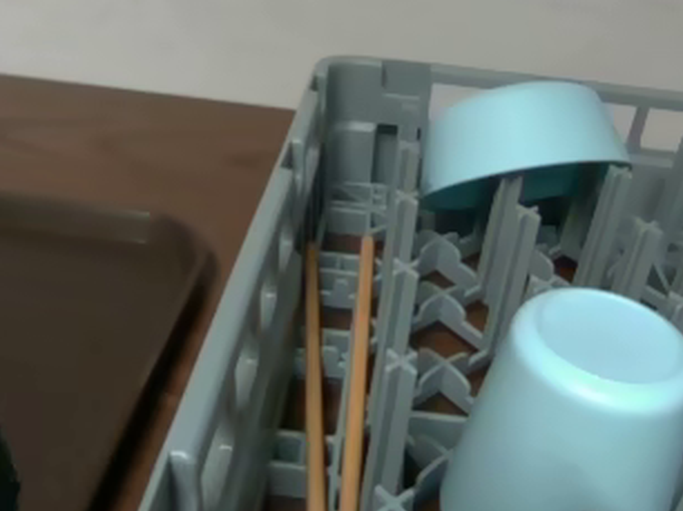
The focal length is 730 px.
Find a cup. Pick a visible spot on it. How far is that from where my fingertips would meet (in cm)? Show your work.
Where the fingertips would meet: at (355, 485), depth ≈ 9.5 cm
Cup: at (570, 449), depth ≈ 20.5 cm
Ahead = object depth - fingertip depth = 20.5 - 9.5 = 11.0 cm
Right of the fingertips ≈ 6.1 cm
Down from the fingertips ≈ 3.1 cm
Distance = sqrt(ahead^2 + right^2 + down^2) = sqrt(11.0^2 + 6.1^2 + 3.1^2) = 13.0 cm
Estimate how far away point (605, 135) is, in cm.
36.7
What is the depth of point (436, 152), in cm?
38.9
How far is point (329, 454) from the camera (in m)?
0.294
